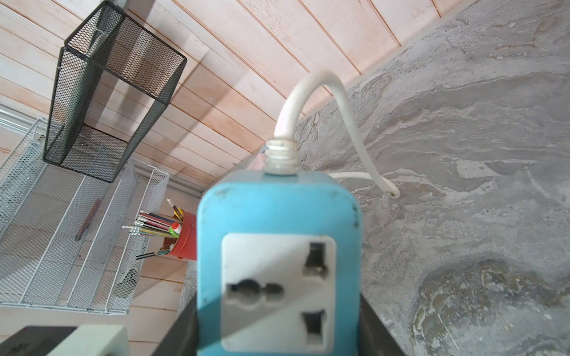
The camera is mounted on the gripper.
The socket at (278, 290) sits 0.07 metres from the camera.
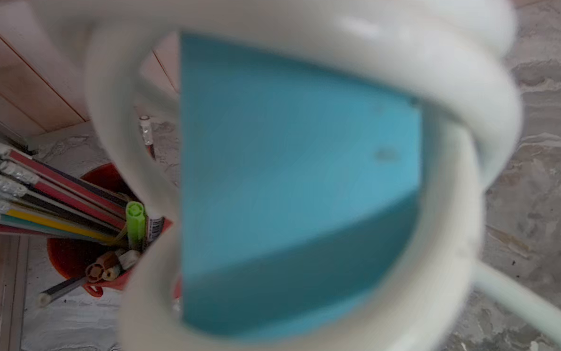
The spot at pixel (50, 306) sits 0.34 metres from the camera.
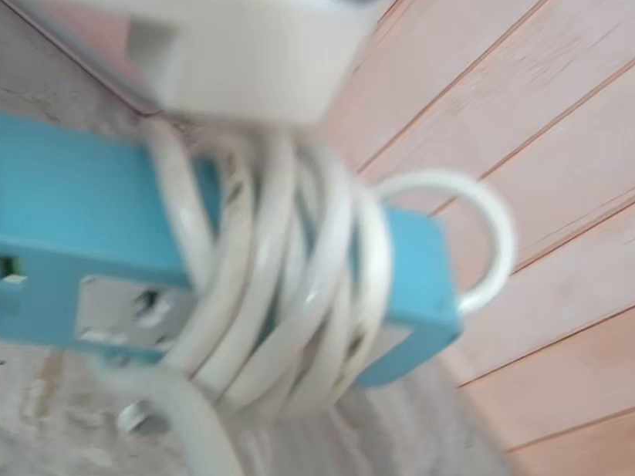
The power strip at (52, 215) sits 0.09 metres from the camera.
